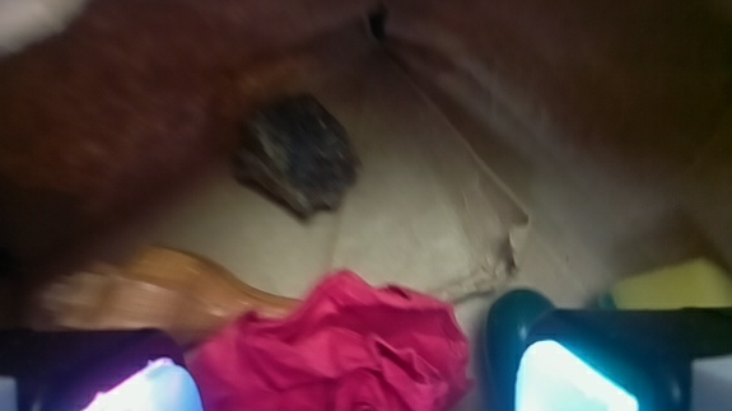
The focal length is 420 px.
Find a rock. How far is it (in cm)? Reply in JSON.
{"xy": [297, 153], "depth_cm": 12.2}
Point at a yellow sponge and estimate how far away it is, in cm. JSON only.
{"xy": [679, 281], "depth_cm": 10.6}
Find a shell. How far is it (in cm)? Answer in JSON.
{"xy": [154, 286], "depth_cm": 10.6}
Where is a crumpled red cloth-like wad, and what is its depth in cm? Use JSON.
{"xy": [340, 384], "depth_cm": 8.2}
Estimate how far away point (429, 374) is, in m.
0.08
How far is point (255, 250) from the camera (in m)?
0.13
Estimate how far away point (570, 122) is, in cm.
12.3
